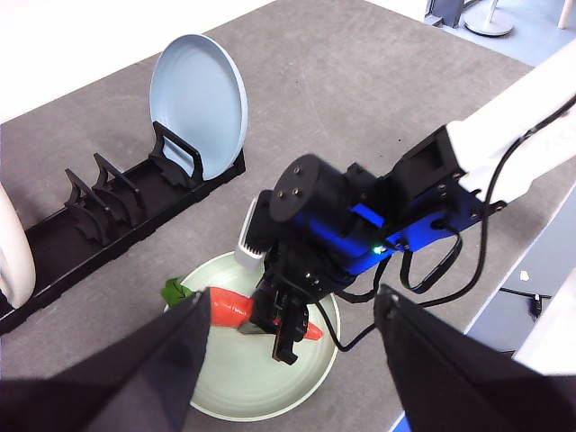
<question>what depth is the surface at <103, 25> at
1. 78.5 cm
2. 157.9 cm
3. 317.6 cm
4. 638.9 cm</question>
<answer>1.</answer>
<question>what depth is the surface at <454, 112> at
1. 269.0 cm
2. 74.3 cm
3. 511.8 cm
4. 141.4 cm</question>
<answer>2.</answer>
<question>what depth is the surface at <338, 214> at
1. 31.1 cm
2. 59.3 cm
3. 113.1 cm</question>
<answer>1.</answer>
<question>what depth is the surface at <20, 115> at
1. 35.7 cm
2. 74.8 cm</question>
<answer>2.</answer>
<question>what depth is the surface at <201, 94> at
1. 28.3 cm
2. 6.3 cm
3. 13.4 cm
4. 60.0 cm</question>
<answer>4.</answer>
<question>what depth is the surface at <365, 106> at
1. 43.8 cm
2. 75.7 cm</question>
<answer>2.</answer>
